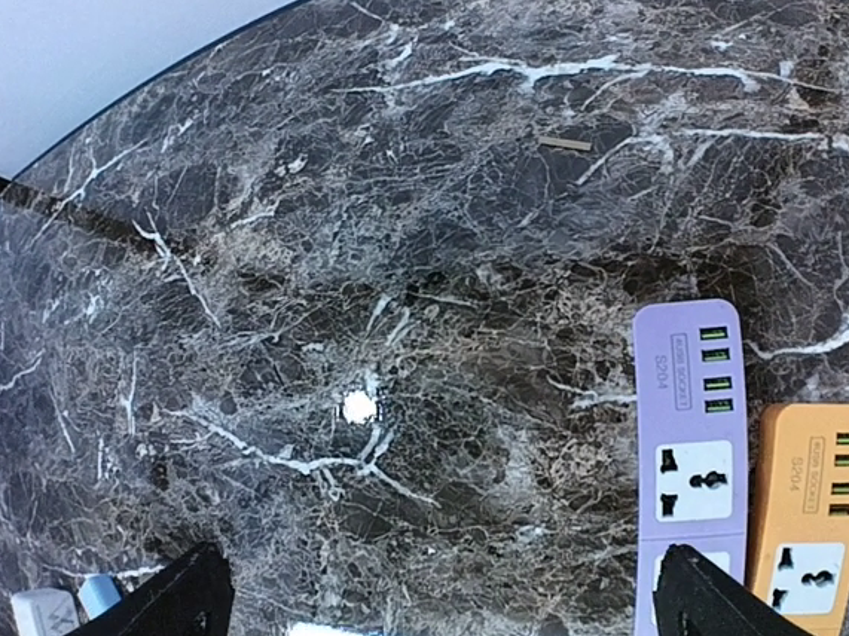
Question: To have a horizontal scan of the image reach the marble before the orange power strip seen at column 812, row 468, should it begin at the left or right edge?
Answer: Left

Question: If the orange power strip seen at column 812, row 468 were pushed toward the left edge of the photo, would it get horizontally farther from the marble?
Answer: No

Question: If rows were numbered upward starting from the bottom edge, which of the purple power strip seen at column 687, row 342 or the orange power strip seen at column 812, row 468 would be in a lower-numbered row?
Answer: The orange power strip

Question: If pixel size alone were used to judge real size, would that method overestimate or underestimate the purple power strip seen at column 687, row 342 relative to the marble?
Answer: Overestimate

